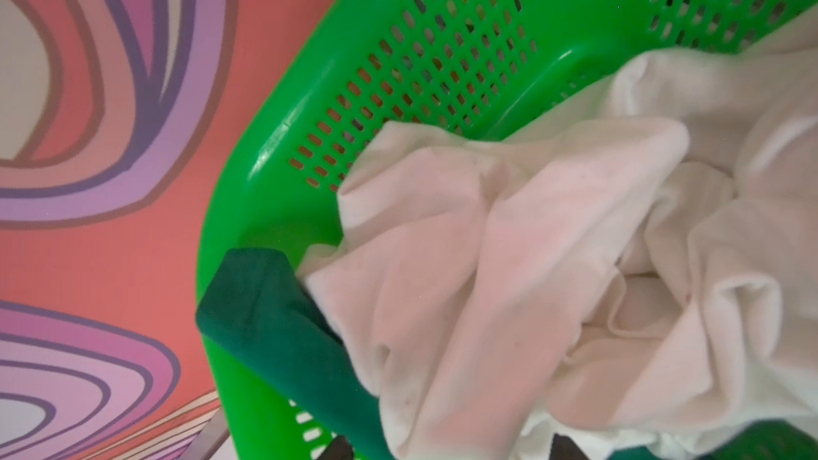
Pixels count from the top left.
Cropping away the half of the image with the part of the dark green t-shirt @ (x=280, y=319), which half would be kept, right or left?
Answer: Right.
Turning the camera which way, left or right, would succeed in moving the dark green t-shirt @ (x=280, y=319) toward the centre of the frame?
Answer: Left.
